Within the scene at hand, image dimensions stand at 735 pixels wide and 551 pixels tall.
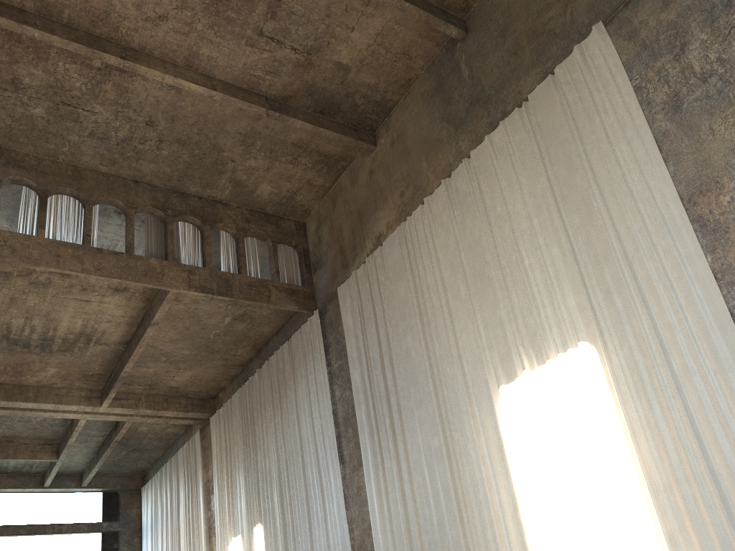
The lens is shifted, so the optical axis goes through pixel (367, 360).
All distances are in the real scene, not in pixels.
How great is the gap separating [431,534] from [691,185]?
264 inches

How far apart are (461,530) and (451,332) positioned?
3342 mm

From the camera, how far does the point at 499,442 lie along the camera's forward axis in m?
9.82

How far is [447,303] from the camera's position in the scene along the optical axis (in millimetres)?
11247

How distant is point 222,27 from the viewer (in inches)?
449

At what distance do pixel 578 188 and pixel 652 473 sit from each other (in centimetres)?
411

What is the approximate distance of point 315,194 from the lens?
15966 millimetres

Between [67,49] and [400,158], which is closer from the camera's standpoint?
[67,49]

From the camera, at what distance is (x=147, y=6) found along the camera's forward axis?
10841 mm

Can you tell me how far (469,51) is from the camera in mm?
11772

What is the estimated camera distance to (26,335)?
15.9 meters

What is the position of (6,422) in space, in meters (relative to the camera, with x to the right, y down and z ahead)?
(-11.80, 2.01, 20.60)

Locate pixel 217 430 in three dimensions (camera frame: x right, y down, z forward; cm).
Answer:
(-486, 224, 2040)

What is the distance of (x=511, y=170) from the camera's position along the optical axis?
10259 millimetres

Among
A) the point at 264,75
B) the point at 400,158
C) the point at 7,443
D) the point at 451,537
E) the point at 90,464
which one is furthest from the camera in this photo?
the point at 90,464

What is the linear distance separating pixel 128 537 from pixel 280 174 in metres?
18.9

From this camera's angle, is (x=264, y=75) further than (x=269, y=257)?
No

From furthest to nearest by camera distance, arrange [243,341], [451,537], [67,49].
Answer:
[243,341] > [67,49] > [451,537]

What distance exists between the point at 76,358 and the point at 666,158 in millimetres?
15225

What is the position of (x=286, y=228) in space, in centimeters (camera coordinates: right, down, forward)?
(-212, -345, 1645)

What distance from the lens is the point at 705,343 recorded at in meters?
7.24

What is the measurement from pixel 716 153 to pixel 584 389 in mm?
3297

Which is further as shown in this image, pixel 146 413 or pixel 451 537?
pixel 146 413
